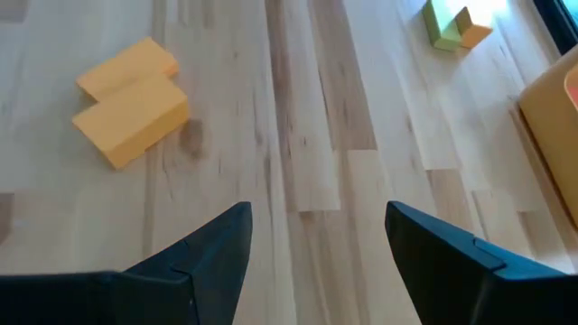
[request] If depth is the z coordinate along the optical axis, pointing away from the lens, is the depth of the orange block at (129,121) lower than that of the yellow block at (474,16)?
[reply] yes
[request] If the orange block at (129,121) slid into the yellow block at (474,16), which way would the yellow block at (474,16) get knocked from the camera's view, left or right?
[reply] right
[request] Consider two claims. First: the orange block at (129,121) is farther from the lens than the yellow block at (474,16). Second: the yellow block at (474,16) is farther from the lens than the orange block at (129,121). Which one is correct, the second claim or the first claim?
[reply] the second claim
[request] If I nudge the orange block at (129,121) away from the yellow block at (474,16), which way does it travel in the photo, right or left?
[reply] left
[request] Which has less clearance from the photo's top edge, the orange block at (129,121) or the yellow block at (474,16)?
[reply] the yellow block
